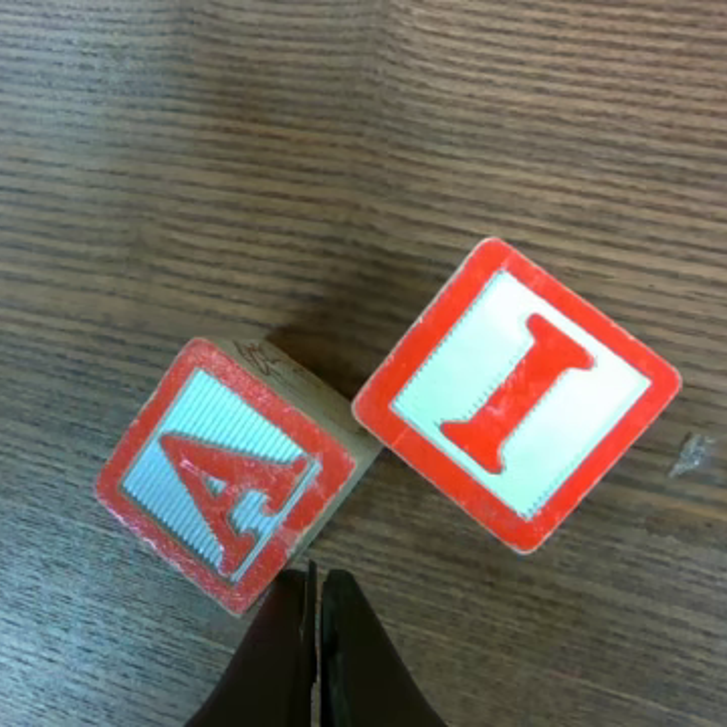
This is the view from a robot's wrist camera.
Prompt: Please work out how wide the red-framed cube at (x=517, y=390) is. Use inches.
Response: 1 in

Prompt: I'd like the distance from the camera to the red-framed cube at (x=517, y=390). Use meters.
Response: About 0.08 m from the camera.

